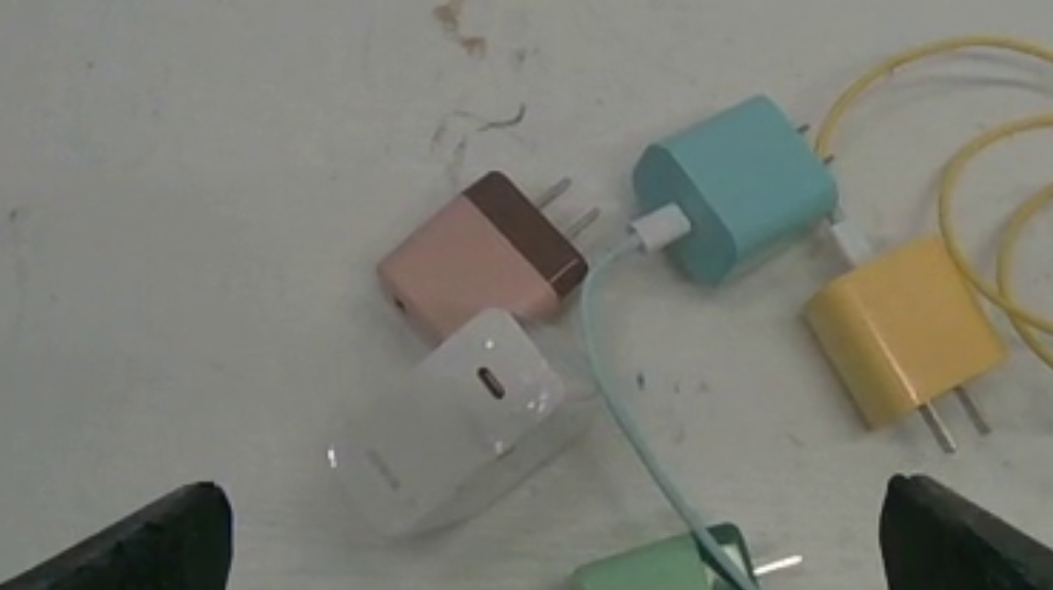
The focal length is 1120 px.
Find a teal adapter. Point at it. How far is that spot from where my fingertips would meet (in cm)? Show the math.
Where the fingertips would meet: at (558, 500), depth ~ 14.8 cm
Teal adapter: at (737, 172), depth ~ 30.7 cm
Forward = object depth - fingertip depth = 30.7 - 14.8 = 15.9 cm
Right of the fingertips ~ 4.0 cm
Down from the fingertips ~ -6.4 cm
Distance = sqrt(forward**2 + right**2 + down**2) = sqrt(15.9**2 + 4.0**2 + (-6.4)**2) = 17.6 cm
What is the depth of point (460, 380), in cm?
24.8
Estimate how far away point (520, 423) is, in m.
0.246
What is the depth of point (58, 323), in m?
0.303
